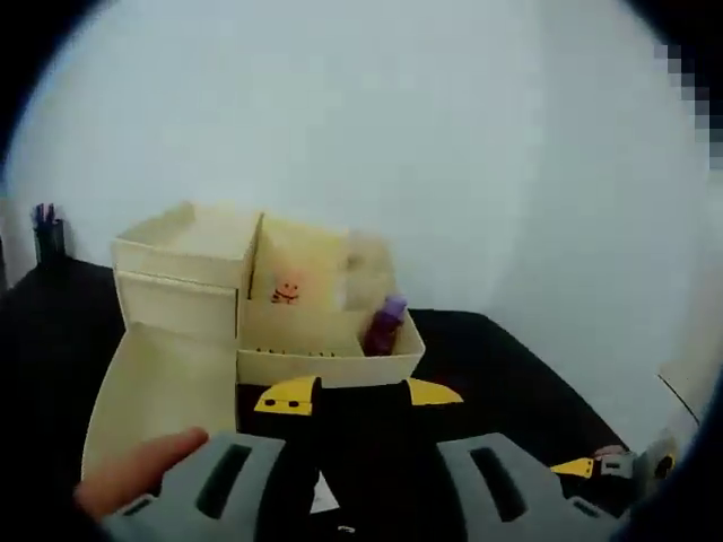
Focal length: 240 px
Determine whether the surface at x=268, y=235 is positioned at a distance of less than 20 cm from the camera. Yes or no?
No
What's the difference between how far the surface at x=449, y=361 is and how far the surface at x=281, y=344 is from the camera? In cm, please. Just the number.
8.6
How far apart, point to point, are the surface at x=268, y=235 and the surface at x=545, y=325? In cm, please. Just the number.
60.3
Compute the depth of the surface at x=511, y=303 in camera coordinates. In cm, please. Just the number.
54.9
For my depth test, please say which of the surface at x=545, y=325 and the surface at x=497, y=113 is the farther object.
surface at x=545, y=325
